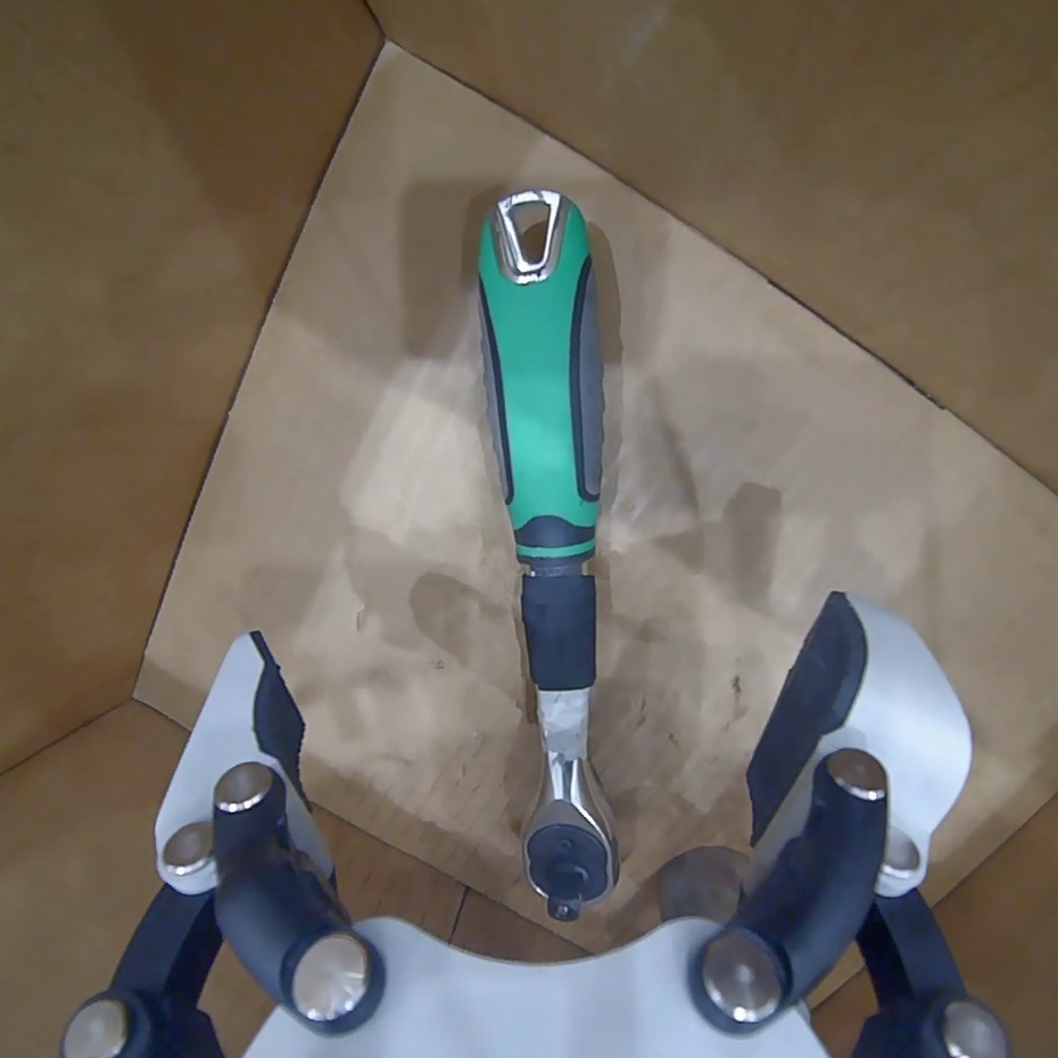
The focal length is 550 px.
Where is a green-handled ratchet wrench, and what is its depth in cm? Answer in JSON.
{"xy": [536, 275], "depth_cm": 12.9}
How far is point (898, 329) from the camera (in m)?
0.136
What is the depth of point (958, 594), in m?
0.167
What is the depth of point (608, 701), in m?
0.184
